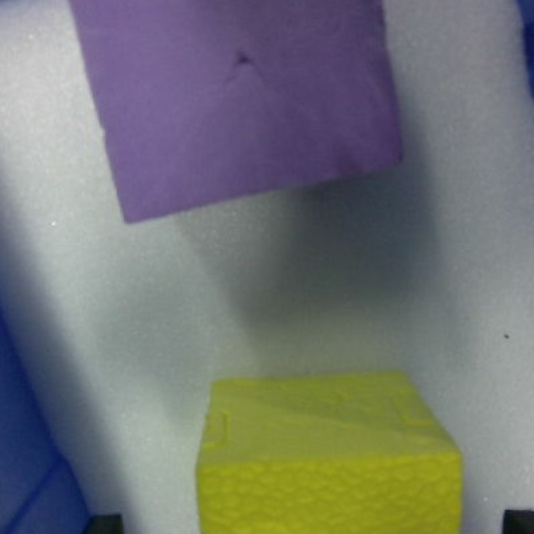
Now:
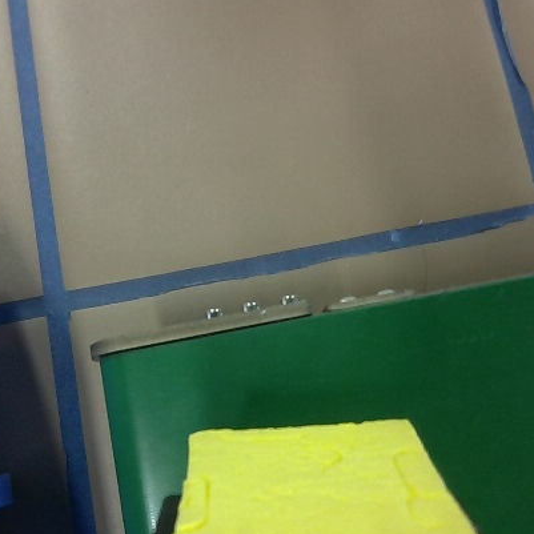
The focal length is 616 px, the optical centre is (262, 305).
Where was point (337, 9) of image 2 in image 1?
out of view
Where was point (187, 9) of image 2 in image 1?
out of view
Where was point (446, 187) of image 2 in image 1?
out of view
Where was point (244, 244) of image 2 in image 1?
out of view
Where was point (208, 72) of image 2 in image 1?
out of view
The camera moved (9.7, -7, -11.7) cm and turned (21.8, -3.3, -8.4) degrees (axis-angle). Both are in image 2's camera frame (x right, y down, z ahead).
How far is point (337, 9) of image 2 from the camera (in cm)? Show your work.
In image 1: out of view, so can't triangulate
Estimated depth ~ 34.3 cm
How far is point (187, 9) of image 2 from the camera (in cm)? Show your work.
In image 1: out of view, so can't triangulate
Estimated depth ~ 34.6 cm
